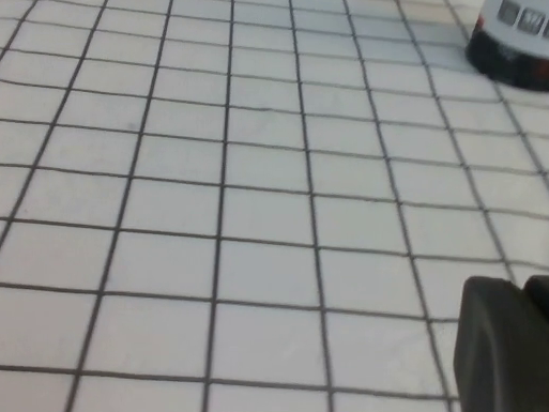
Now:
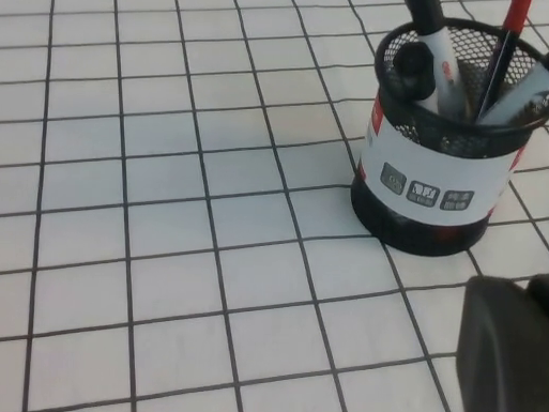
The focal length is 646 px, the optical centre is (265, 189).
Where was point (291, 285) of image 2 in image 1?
[418, 84]
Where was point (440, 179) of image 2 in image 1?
[546, 4]
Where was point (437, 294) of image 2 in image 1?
[532, 107]
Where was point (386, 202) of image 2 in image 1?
[500, 36]
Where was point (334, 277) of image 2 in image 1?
[451, 86]
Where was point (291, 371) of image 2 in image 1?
[418, 122]
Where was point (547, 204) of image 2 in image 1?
out of view
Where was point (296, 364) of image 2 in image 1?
[422, 119]
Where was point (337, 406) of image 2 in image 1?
[453, 142]
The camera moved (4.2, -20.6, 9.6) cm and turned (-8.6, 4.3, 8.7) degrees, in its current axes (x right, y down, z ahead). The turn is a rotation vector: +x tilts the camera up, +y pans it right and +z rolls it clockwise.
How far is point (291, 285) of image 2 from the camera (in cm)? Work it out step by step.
Same point in image 1: (418, 84)
Lens distortion: small
Without the rotation = (418, 84) rotated by (8.6, -4.3, -8.7) degrees = (347, -35)
Parallax in y = -35 - 285 = -320 px
Pixels from centre = -35 - 189 = -224 px
Depth = (focal length × move down - pixels from centre × move ahead) / parallax = (646 × (-20.6) - (-224) × 9.6) / (-320) = (-13307.6 - (-2150.4)) / (-320) = -11157.2 / (-320) = 34.9 cm
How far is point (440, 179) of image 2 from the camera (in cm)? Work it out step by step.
Same point in image 1: (546, 4)
Lens distortion: small
Without the rotation = (546, 4) rotated by (8.6, -4.3, -8.7) degrees = (466, -138)
Parallax in y = -138 - 179 = -317 px
Pixels from centre = -138 - 189 = -327 px
Depth = (focal length × move down - pixels from centre × move ahead) / parallax = (646 × (-20.6) - (-327) × 9.6) / (-317) = (-13307.6 - (-3139.2)) / (-317) = -10168.4 / (-317) = 32.1 cm
